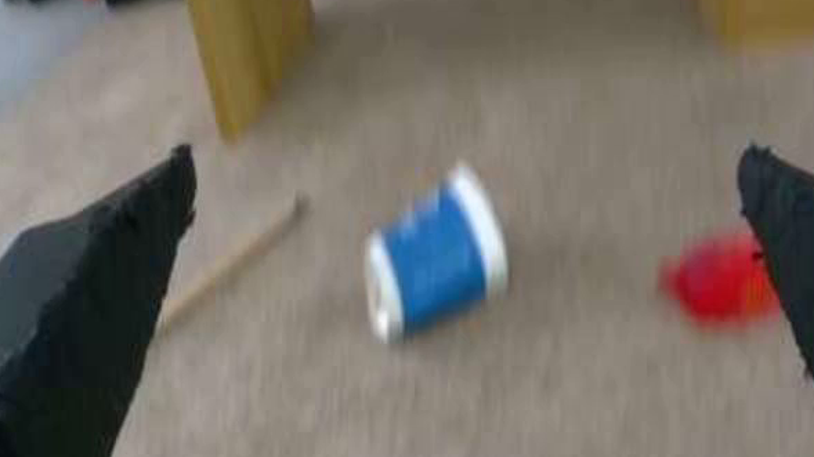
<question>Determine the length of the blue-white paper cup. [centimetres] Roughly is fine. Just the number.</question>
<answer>12</answer>
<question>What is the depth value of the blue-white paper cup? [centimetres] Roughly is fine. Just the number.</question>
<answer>57</answer>
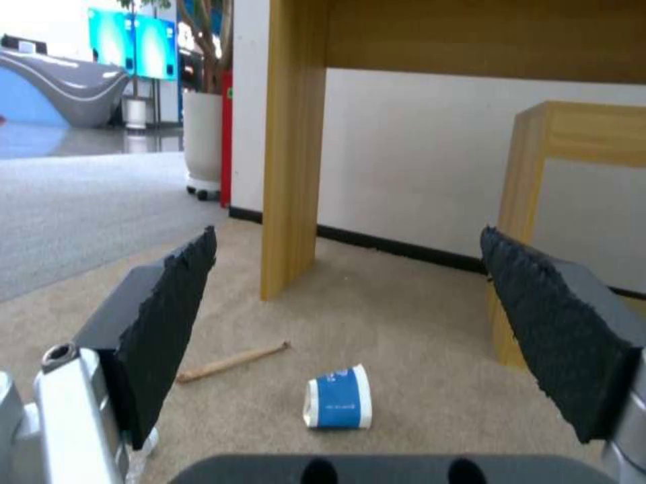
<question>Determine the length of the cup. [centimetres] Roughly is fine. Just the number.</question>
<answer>12</answer>
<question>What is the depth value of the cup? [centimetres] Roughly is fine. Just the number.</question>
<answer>59</answer>
